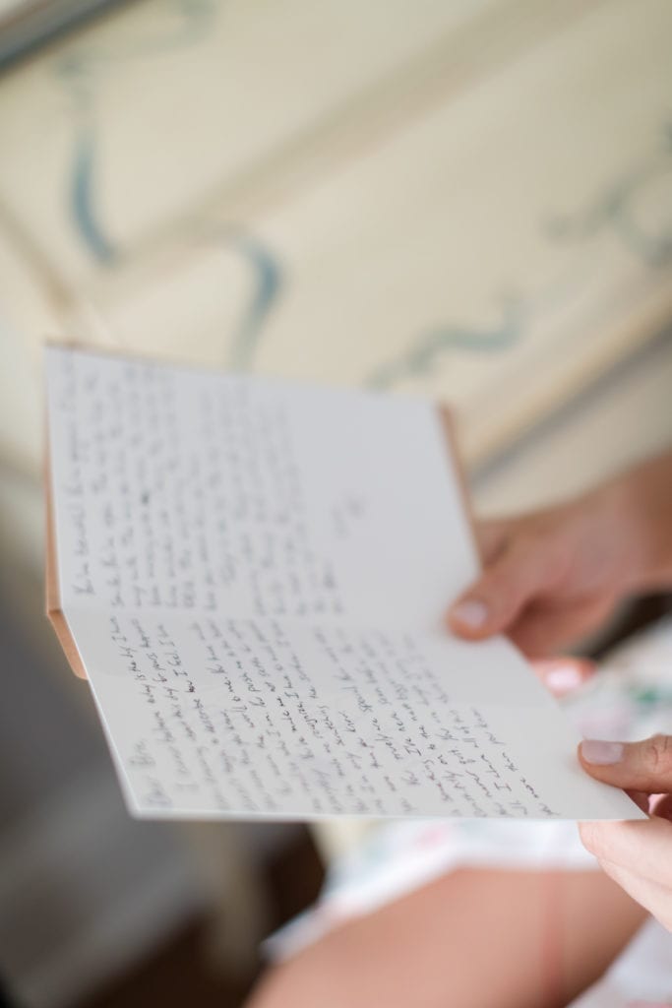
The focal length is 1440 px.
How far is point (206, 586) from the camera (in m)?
0.508
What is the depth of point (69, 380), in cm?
53.3
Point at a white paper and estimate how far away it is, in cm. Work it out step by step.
Position in the image: (285, 605)
Edges: (47, 384), (636, 815)
Apparent size = √((636 - 47)² + (815 - 384)²) = 730 px
Real size ≈ 25.5 cm
Depth = focal length × real size / apparent size = 1440 × 25.5 / 730 = 50.3 cm
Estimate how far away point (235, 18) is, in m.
0.625
